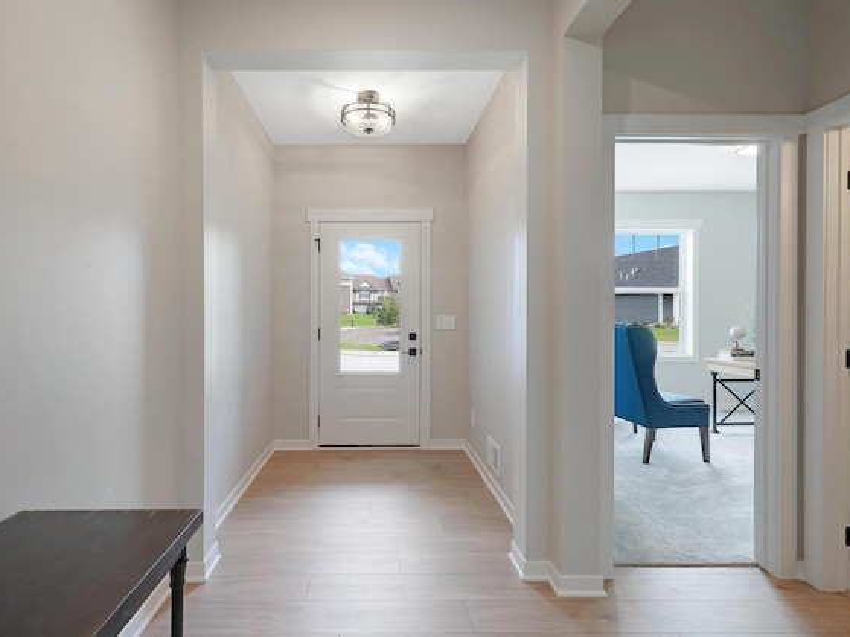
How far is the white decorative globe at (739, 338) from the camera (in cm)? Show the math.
Opposite edges: (741, 325), (741, 357)
Actual size: about 31.4 cm
Size in pixels = 357 - 325 = 32 px
Focal length: about 500 px
Depth = focal length * actual size / size in pixels = 500 * 31.4 / 32 = 490.6 cm
